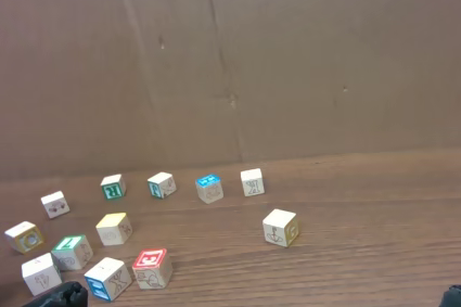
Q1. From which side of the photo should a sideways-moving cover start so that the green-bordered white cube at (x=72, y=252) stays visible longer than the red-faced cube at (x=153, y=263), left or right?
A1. right

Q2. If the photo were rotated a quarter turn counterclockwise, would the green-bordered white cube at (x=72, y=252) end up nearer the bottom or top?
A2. bottom

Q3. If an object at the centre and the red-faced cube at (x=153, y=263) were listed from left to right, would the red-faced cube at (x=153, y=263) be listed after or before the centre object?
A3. before

